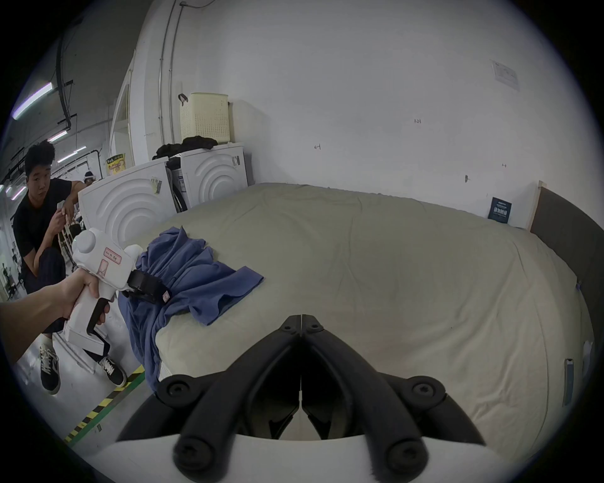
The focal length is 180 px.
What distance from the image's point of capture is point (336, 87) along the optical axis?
84.0 centimetres

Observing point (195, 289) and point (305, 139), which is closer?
point (195, 289)

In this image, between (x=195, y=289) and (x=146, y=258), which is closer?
(x=195, y=289)

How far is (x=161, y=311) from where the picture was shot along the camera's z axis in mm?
276

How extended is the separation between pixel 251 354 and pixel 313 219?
0.582 m

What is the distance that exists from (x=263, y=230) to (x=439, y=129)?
1083 mm

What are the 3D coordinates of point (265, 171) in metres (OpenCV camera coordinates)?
(-0.304, -0.590, 1.409)

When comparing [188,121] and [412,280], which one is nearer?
[412,280]

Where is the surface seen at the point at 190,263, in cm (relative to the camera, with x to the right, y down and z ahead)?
(-28.9, 5.7, 40.2)

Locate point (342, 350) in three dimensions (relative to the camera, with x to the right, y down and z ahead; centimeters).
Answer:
(1.8, 4.9, 7.0)

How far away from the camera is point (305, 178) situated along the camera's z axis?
125.9 cm

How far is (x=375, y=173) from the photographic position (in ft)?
3.296

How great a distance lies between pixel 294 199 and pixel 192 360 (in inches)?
30.67

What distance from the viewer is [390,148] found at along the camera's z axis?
2.906ft

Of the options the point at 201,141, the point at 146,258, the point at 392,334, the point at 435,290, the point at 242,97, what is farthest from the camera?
the point at 242,97

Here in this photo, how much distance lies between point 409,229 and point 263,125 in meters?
1.303

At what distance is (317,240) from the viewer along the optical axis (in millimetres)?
506

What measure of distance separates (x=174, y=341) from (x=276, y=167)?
135.4 cm

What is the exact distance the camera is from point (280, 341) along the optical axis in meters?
0.079

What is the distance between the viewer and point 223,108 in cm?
115.1

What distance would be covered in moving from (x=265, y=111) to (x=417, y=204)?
4.171ft

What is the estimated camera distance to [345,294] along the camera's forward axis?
12.88 inches

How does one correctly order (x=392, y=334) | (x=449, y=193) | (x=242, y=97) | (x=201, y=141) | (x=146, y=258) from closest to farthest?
(x=392, y=334) < (x=146, y=258) < (x=449, y=193) < (x=201, y=141) < (x=242, y=97)
